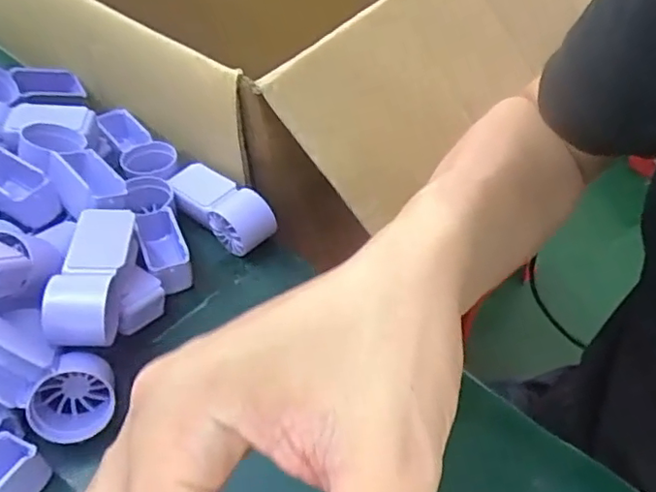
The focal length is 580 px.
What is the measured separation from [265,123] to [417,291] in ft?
0.934

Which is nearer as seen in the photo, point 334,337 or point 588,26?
point 334,337

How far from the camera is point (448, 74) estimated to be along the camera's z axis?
0.550 meters

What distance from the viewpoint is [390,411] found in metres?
0.149

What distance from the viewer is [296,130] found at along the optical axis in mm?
399

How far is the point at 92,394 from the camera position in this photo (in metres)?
0.355

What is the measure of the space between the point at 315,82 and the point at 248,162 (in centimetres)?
8.7

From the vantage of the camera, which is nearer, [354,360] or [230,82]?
[354,360]

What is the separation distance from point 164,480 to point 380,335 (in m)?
0.064

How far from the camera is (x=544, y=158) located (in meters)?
0.317

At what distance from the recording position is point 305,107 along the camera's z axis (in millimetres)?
398

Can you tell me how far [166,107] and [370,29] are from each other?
0.174 meters

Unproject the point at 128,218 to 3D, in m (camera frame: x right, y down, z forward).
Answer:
(-0.128, -0.018, 0.399)

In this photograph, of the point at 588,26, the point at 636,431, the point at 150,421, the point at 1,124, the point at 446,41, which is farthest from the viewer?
the point at 446,41

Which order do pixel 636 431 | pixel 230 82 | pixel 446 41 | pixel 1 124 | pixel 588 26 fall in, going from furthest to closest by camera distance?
pixel 446 41
pixel 1 124
pixel 230 82
pixel 636 431
pixel 588 26

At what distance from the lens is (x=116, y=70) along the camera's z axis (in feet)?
1.661

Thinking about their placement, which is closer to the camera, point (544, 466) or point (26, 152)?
point (544, 466)

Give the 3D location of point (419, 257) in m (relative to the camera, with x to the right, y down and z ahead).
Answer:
(0.030, 0.004, 0.187)

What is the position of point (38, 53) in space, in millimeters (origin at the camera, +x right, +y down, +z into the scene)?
(-273, -184, 596)

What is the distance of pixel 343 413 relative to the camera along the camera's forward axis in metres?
0.150

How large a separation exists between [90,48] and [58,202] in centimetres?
16.8

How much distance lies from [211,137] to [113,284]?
0.149 meters

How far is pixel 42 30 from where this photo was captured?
55.7 cm
